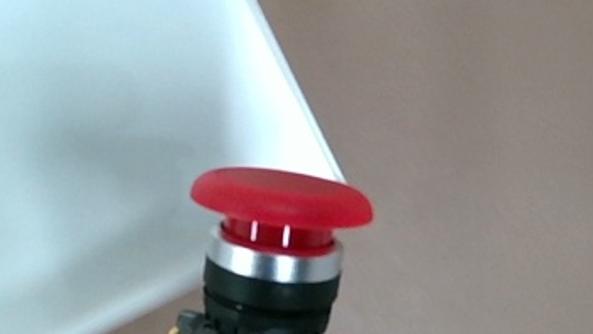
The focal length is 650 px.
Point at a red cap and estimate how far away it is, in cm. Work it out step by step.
Position in the image: (278, 211)
Edge pixels: (195, 199), (366, 224)
Size in the image = √((366 - 195)² + (224 - 199)²) = 173 px
Actual size ≈ 3.6 cm
Depth = focal length × actual size / size in the image = 650 × 3.6 / 173 = 13.5 cm
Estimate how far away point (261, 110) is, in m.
0.33
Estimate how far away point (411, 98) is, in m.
0.45
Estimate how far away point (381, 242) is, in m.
0.45
